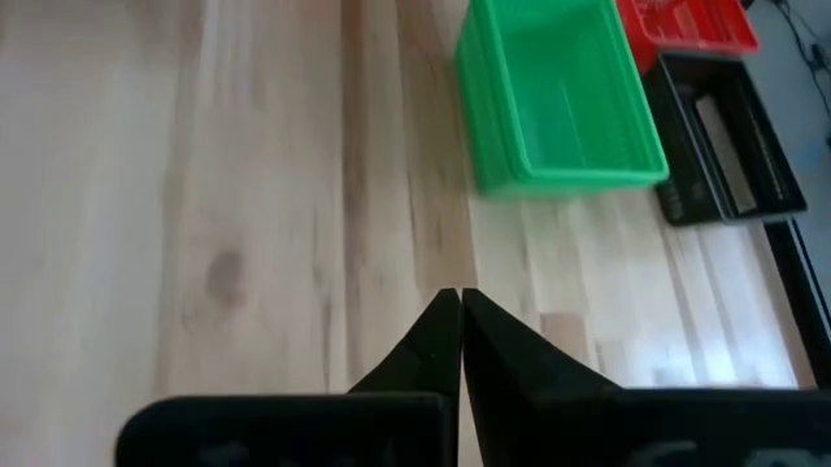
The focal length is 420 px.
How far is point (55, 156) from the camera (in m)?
0.216
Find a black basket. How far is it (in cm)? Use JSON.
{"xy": [731, 183], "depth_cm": 38.8}
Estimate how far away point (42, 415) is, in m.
0.184
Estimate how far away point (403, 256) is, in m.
0.266
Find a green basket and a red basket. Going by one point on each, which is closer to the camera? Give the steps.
Green basket: at (561, 127), depth ≈ 33.1 cm
Red basket: at (694, 25), depth ≈ 43.5 cm
Comparison: 33.1 < 43.5
Answer: green basket
